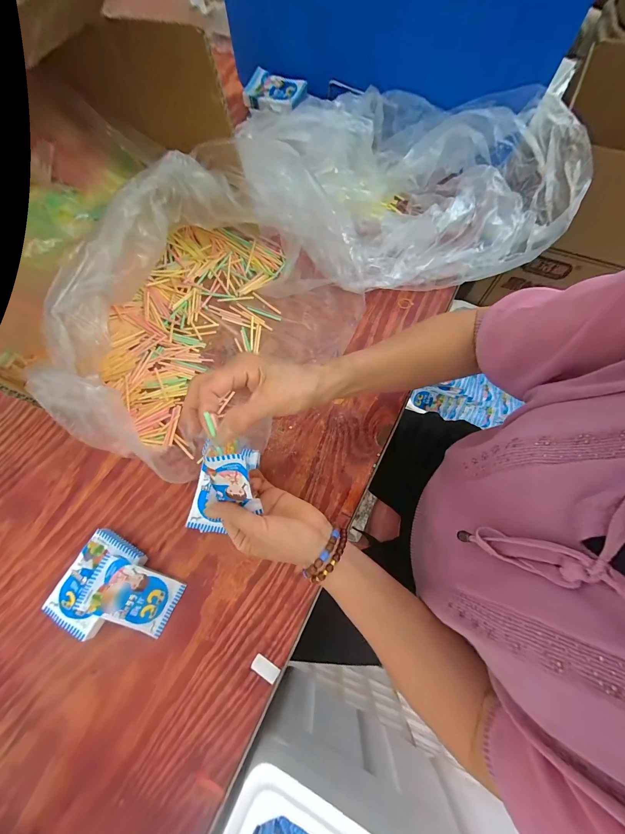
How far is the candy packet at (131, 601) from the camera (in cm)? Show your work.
Edges: (88, 580), (173, 611)
Actual size ≈ 11.1 cm
Size in pixels = √((173 − 88)² + (611 − 580)²) = 90 px
Focal length ≈ 310 px
Depth = focal length × actual size / size in pixels = 310 × 11.1 / 90 = 38.2 cm
